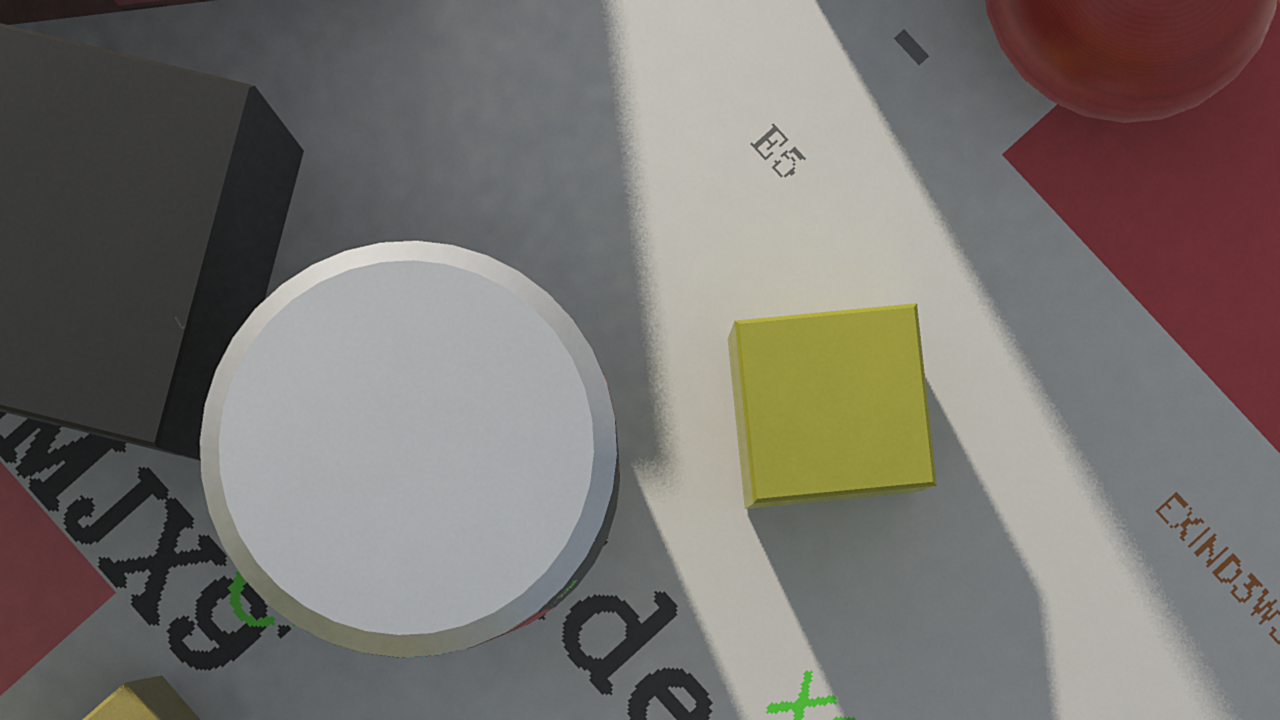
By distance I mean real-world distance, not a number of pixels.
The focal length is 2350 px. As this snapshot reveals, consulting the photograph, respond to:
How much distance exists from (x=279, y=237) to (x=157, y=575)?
3.14 inches

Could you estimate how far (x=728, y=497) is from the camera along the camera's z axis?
52.2 cm

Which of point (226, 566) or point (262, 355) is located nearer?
point (262, 355)

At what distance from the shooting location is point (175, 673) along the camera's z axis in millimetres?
518

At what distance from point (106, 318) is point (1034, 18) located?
198 mm

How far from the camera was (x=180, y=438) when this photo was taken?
1.545 feet

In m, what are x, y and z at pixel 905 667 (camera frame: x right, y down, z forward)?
(0.059, 0.068, 0.518)

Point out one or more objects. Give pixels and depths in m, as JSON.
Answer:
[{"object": "can", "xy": [410, 450], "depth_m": 0.413}]

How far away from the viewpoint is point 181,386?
460mm

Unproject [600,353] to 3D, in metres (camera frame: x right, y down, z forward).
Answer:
(-0.009, -0.001, 0.525)

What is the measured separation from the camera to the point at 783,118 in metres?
0.530

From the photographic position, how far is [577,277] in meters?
0.526

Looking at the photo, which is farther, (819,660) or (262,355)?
(819,660)

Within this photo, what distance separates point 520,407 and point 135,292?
0.293 feet

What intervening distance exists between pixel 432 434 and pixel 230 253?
0.085 m

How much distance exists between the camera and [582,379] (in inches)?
16.30

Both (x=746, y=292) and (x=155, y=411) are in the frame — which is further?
(x=746, y=292)

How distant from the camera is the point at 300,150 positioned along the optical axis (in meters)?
0.524
